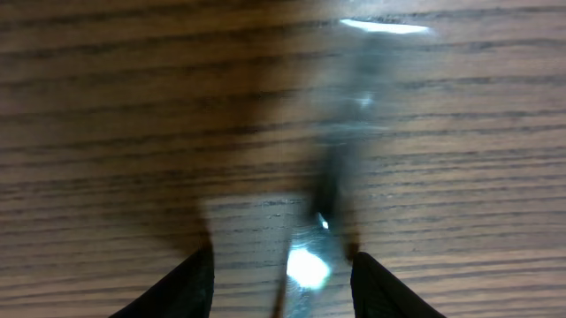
Operator: Give me the range from the camera to pixel (542, 243). I need it in centimetres. A rough figure will do. Don't use digits.
Robot: Ten centimetres.
Operator: Give me the range from the camera to pixel (229, 135). I need it in centimetres. A rough figure will do. Don't use digits.
Robot: Eight centimetres.
Operator: Give me the range from the camera to pixel (352, 124). I need it in centimetres. A rough figure will do. Don't use digits.
Robot: Seven centimetres.
